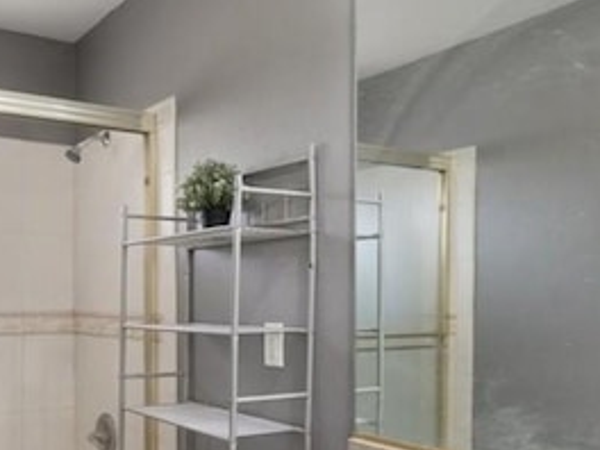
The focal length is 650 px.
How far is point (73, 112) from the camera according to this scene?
2147 mm

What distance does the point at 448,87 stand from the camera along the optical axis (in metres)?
1.47

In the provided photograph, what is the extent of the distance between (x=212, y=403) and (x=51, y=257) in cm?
129

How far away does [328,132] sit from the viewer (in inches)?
66.7

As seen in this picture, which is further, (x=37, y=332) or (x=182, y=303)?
(x=37, y=332)

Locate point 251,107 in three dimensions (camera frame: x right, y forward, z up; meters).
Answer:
(-0.15, 1.92, 0.32)

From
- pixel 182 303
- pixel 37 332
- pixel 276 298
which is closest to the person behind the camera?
pixel 276 298

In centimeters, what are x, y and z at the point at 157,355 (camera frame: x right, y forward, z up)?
(-49, 219, -46)

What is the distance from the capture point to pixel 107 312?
8.34 ft

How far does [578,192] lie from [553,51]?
0.25m

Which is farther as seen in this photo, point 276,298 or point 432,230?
point 276,298

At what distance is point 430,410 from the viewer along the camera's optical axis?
1400 millimetres

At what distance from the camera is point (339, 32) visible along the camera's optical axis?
1.69 metres

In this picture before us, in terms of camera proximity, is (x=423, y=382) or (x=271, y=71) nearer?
(x=423, y=382)

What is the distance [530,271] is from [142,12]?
1.75 metres

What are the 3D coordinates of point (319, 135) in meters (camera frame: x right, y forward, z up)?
(0.03, 1.71, 0.21)

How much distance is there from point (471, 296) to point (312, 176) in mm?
504

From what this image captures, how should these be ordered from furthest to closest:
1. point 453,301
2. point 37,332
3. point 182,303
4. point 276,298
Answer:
point 37,332 > point 182,303 > point 276,298 > point 453,301

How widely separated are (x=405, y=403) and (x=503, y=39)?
0.73 meters

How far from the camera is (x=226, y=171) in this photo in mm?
1818

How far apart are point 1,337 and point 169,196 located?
110cm

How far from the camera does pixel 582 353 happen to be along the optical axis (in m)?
1.21

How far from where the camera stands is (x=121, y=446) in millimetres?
1955
